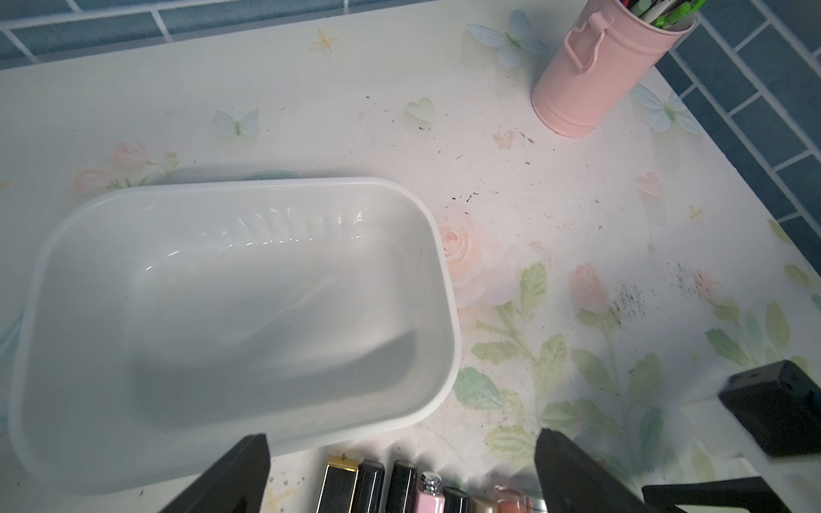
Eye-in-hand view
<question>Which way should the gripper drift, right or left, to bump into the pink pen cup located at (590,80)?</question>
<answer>Right.</answer>
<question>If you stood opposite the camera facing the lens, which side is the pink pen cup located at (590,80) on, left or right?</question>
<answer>Left.</answer>
